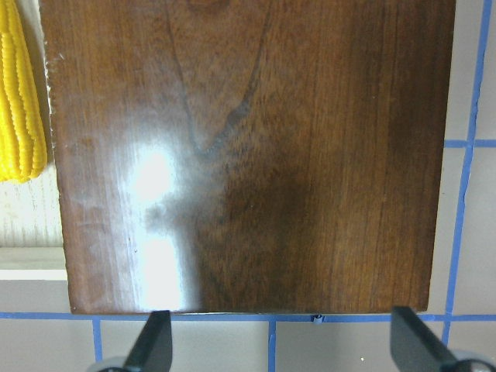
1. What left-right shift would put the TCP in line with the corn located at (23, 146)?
196 mm left
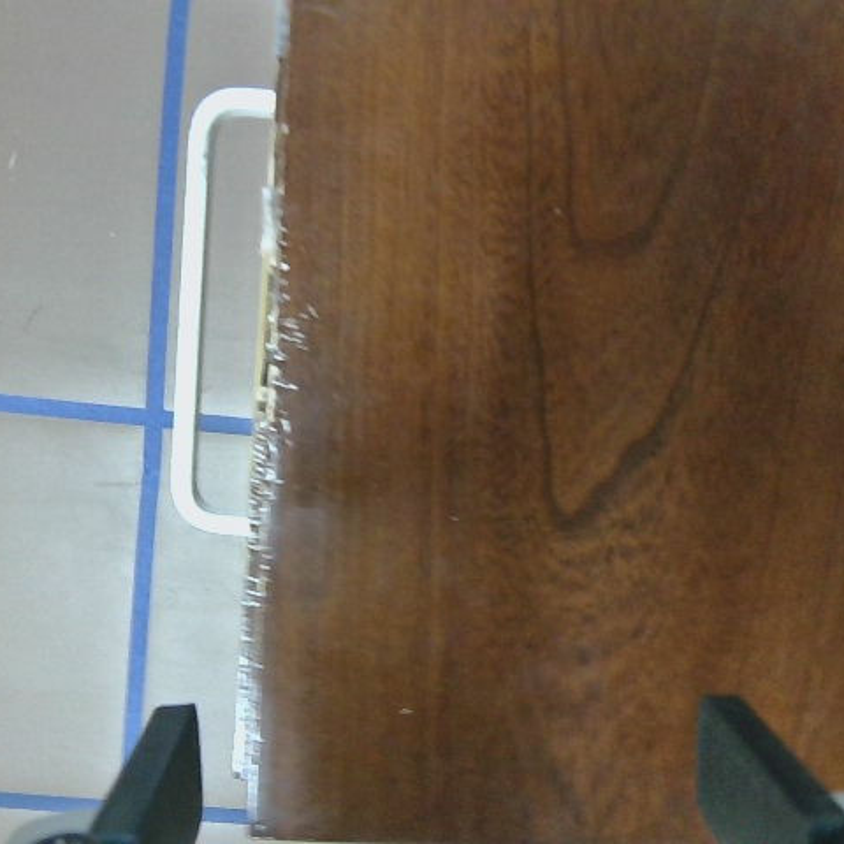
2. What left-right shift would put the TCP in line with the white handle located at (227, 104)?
98 mm left
